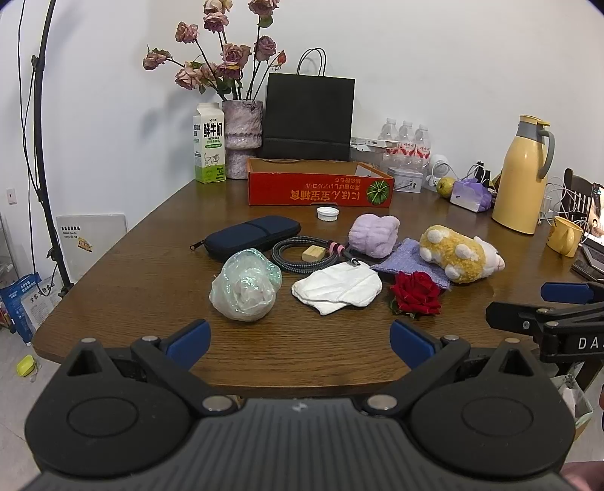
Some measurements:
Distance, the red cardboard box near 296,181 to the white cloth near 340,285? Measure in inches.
Approx. 12.7 inches
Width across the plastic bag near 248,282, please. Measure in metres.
Approx. 0.054 metres
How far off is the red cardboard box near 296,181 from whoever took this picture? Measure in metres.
Approx. 0.565 metres
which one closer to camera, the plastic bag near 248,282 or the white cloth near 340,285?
The plastic bag
